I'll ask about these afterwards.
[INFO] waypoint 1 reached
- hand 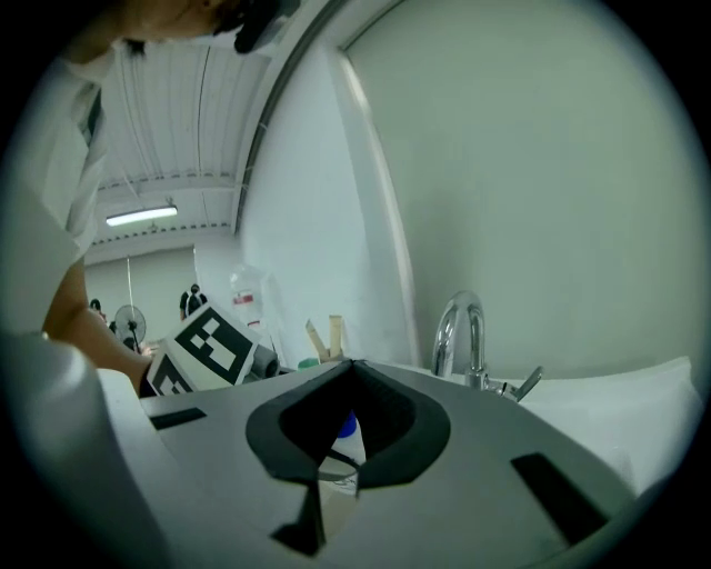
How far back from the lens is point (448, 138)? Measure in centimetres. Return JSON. {"estimate_cm": 36.7}
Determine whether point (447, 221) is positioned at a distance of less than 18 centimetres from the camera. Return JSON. {"estimate": false}
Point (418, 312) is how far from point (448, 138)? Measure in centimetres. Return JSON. {"estimate_cm": 56.3}
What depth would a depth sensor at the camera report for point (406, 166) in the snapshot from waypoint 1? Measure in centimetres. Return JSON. {"estimate_cm": 49.2}
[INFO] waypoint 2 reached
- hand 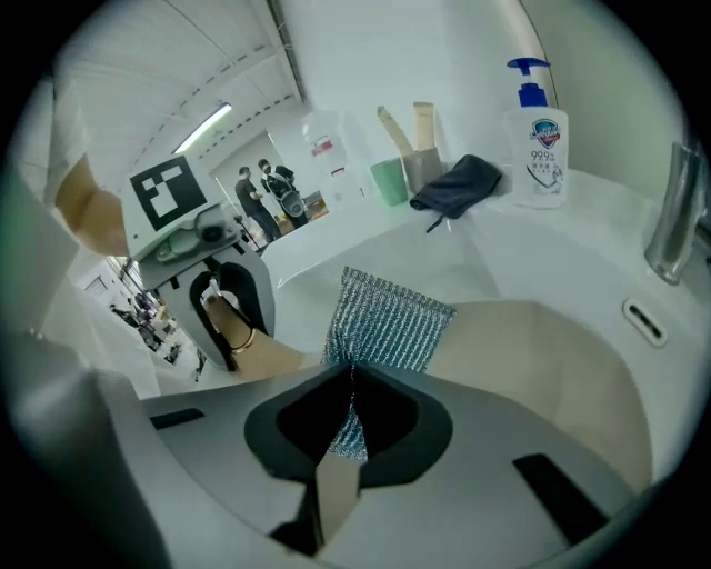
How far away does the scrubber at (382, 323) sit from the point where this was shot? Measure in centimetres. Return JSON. {"estimate_cm": 12.1}
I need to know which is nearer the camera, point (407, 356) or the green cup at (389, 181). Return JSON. {"estimate": "point (407, 356)"}
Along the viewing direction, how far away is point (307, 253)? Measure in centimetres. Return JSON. {"estimate_cm": 31.4}
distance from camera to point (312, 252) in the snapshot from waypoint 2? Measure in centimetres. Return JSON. {"estimate_cm": 31.1}
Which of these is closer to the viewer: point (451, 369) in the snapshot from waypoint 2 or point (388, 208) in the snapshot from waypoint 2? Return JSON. {"estimate": "point (451, 369) in the snapshot from waypoint 2"}
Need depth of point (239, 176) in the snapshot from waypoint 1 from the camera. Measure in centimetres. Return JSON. {"estimate_cm": 171.7}
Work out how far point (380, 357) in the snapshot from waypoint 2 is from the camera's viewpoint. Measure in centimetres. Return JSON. {"estimate_cm": 11.4}
